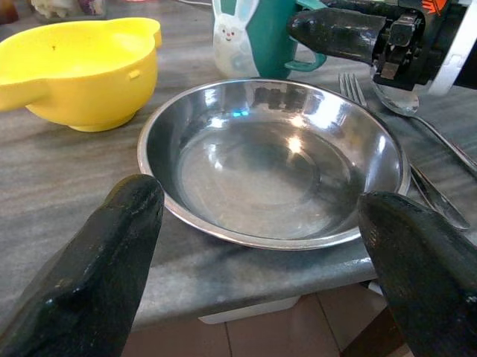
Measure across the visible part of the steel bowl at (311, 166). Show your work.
Physical size ≈ 15.5 cm
Opposite edges: (138, 155), (408, 173)
Apparent size = √((408 − 138)² + (173 − 155)²) = 271 px
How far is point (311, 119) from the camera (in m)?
0.239
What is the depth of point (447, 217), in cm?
18.8
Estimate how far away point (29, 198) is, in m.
0.185
